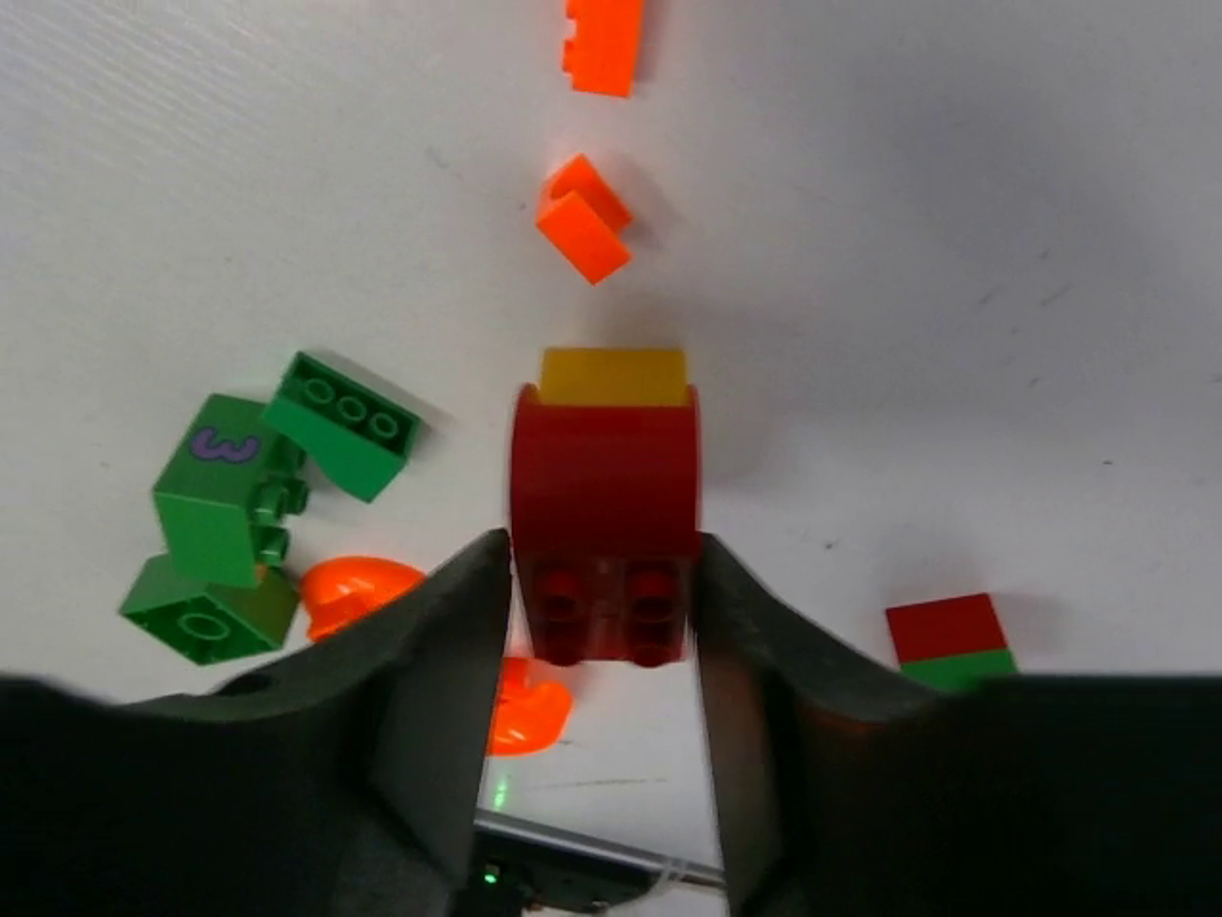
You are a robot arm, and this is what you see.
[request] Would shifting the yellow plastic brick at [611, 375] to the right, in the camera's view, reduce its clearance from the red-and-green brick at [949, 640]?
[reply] Yes.
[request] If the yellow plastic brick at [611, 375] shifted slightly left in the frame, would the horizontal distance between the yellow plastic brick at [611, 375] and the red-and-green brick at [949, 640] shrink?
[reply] No.
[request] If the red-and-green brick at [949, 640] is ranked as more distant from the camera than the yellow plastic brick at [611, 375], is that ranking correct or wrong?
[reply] Correct.
